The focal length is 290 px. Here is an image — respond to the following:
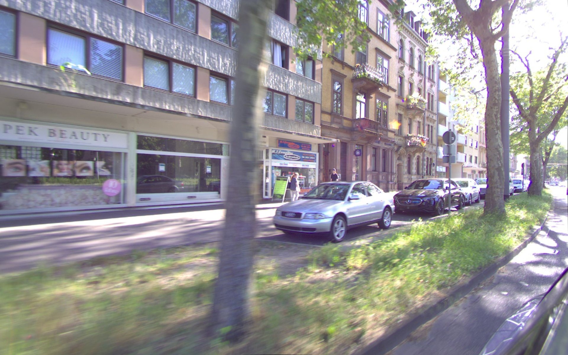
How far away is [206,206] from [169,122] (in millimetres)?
3773

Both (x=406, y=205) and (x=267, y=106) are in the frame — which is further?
(x=406, y=205)

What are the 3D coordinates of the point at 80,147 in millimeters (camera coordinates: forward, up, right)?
(10034, 868, -6843)

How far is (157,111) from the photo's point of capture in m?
10.4

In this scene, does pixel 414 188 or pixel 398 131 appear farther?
pixel 398 131

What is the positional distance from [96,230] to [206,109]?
7286mm

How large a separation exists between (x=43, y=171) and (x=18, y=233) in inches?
127

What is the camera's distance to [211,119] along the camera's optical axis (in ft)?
39.4

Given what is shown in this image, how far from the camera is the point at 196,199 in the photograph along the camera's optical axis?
13133mm

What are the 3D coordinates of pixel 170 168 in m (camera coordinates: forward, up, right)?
(17.86, 0.33, -6.69)

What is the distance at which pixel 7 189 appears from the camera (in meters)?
11.3

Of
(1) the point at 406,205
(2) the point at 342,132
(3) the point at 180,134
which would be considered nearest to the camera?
(1) the point at 406,205

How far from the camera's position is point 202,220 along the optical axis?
376 inches

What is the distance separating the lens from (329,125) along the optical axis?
2018cm

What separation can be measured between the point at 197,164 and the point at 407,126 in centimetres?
2193

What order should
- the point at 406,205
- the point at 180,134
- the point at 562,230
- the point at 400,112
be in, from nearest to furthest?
1. the point at 562,230
2. the point at 406,205
3. the point at 180,134
4. the point at 400,112

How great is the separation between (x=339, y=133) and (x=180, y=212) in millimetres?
13761

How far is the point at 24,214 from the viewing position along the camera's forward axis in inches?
357

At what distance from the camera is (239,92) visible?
221 centimetres

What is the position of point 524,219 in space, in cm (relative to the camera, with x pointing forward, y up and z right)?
(915, -138, 761)

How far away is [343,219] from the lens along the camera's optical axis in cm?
706

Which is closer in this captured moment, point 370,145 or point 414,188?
point 414,188

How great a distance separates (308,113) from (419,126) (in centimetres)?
1847
